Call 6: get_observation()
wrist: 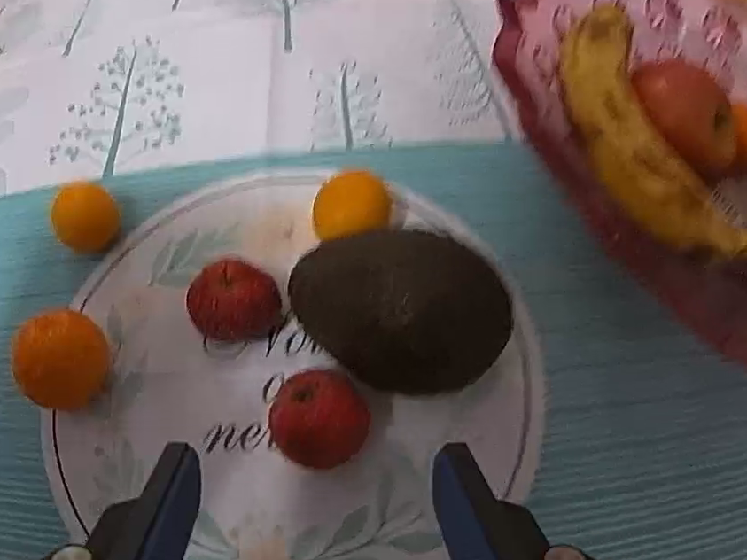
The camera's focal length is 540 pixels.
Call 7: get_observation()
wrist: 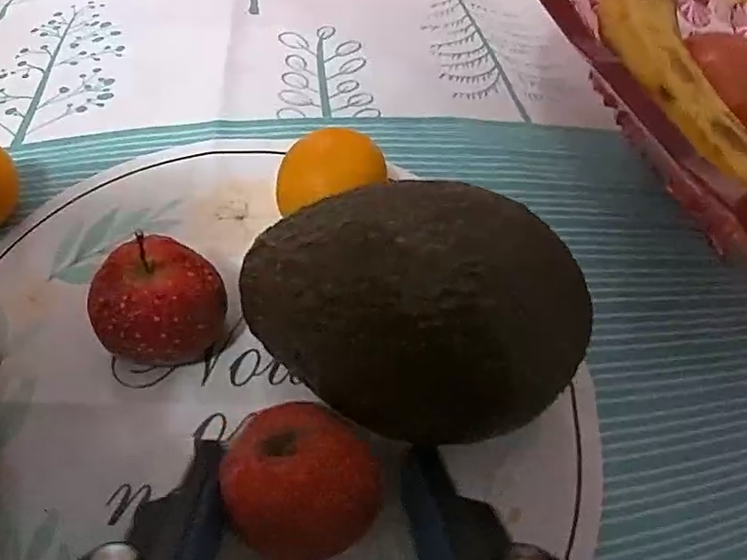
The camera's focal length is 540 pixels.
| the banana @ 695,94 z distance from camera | 11.8 cm. |
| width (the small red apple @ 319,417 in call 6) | 3.3 cm. |
